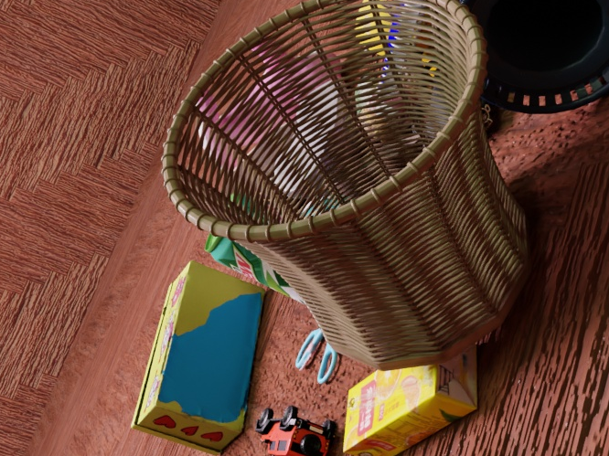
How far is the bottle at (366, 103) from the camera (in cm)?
104.2
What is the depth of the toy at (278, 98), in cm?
119.5
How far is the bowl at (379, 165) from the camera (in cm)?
87.9
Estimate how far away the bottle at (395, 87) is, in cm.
94.1
